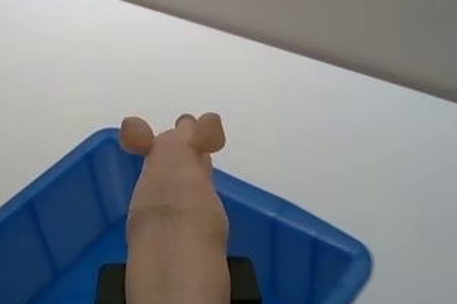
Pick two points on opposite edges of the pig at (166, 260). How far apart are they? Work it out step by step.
Real size: about 2.7 cm
Edges: (126, 263), (226, 257)
Apparent size = sqrt((226 - 126)^2 + (263 - 257)^2) = 100 px
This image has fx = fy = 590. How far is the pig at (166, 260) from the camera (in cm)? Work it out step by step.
Distance from the camera = focal length * real size / apparent size = 590 * 2.7 / 100 = 15.9 cm
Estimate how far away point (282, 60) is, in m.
0.523
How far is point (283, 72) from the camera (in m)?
0.510
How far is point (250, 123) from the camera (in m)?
0.465
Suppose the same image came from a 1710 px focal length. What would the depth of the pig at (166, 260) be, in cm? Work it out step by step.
Distance from the camera = focal length * real size / apparent size = 1710 * 2.7 / 100 = 46.2 cm
